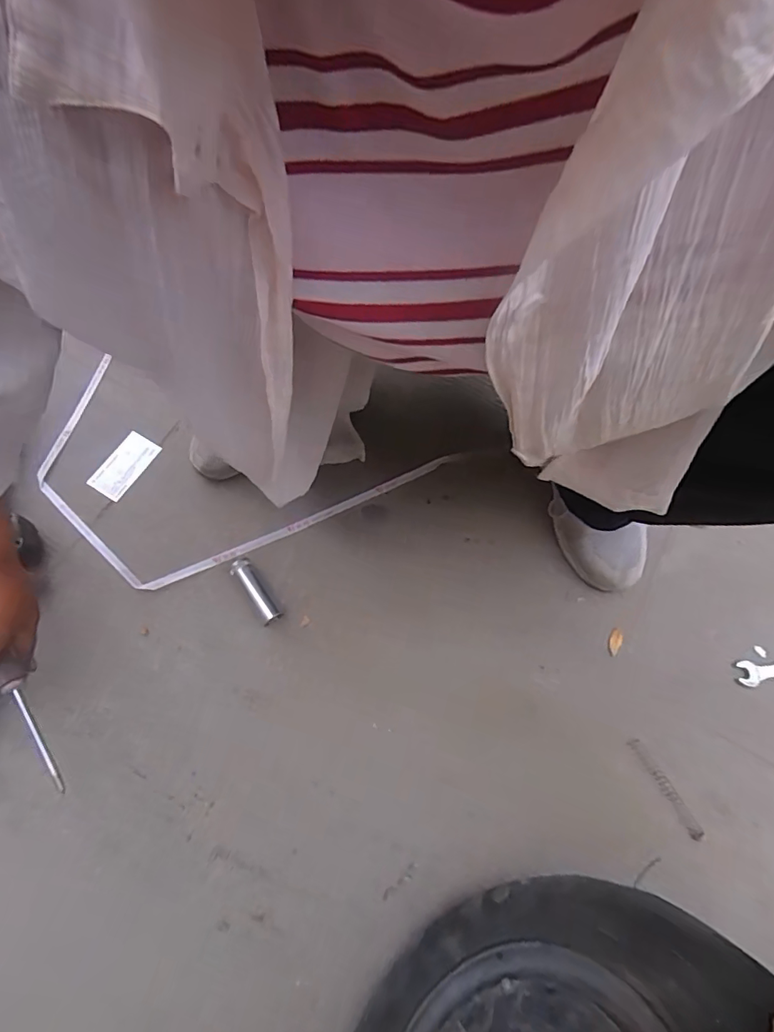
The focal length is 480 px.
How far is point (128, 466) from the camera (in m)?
0.60
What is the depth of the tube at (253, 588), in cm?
53.4
